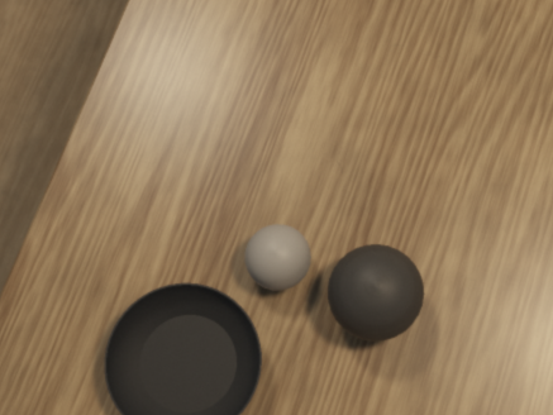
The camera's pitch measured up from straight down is 14 deg.
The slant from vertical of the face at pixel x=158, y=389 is 90 deg.
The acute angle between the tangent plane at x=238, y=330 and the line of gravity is 51 deg.
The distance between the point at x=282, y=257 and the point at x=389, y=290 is 2.6 in.
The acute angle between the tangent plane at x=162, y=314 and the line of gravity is 56 deg.
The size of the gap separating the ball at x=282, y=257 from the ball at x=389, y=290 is 0.6 in.
